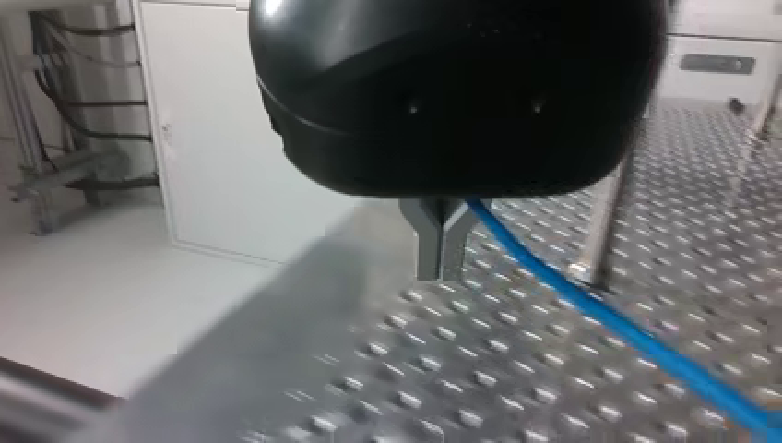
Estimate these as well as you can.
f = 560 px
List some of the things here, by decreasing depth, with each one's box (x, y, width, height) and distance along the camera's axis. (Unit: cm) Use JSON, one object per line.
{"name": "black cable", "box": [66, 177, 94, 13], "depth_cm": 185.2}
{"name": "metal frame", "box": [0, 17, 120, 217], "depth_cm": 166.5}
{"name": "metal post", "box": [0, 17, 57, 217], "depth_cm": 162.7}
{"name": "black cable", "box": [46, 28, 94, 40], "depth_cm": 162.2}
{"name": "white cabinet", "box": [136, 2, 222, 260], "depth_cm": 151.3}
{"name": "white cabinet", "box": [657, 37, 125, 68], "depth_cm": 102.6}
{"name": "metal post", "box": [570, 159, 57, 125], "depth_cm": 24.9}

